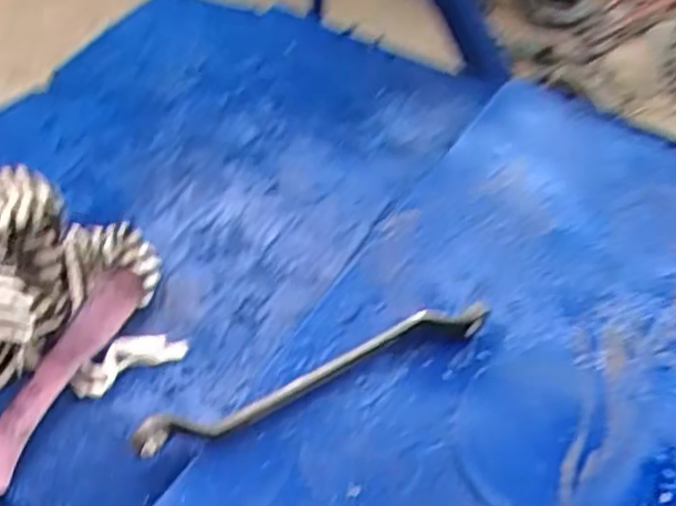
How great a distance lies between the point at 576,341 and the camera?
0.743 metres

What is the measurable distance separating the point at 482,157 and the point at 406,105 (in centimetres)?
12.9

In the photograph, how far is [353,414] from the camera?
66.0cm

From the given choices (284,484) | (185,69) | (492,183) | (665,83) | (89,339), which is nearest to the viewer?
(284,484)

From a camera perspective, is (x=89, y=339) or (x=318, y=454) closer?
(x=318, y=454)

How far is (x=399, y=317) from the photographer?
0.718 m

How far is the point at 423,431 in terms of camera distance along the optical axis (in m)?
0.662

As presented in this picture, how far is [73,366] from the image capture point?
0.693 meters

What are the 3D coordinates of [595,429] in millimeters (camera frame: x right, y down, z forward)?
(220, 151, 685)

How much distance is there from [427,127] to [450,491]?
1.488ft

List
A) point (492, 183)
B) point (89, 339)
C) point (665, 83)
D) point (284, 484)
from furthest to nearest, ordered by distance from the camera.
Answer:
point (665, 83) > point (492, 183) > point (89, 339) > point (284, 484)

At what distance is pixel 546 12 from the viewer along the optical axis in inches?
60.01

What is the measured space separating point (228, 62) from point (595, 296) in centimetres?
52.5

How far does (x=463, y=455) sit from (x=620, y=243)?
315 mm

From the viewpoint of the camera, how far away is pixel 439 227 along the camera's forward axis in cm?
80.6

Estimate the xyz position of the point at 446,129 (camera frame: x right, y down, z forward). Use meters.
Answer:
(0.126, -0.144, 0.928)

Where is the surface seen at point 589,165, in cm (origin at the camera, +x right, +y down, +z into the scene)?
(28.2, -9.9, 90.1)

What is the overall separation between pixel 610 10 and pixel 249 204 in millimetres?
1026

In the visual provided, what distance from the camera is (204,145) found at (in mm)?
901

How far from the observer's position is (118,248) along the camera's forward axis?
2.449 ft

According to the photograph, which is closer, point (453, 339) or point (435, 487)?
point (435, 487)

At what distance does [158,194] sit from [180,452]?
303mm

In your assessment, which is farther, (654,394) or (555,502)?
(654,394)
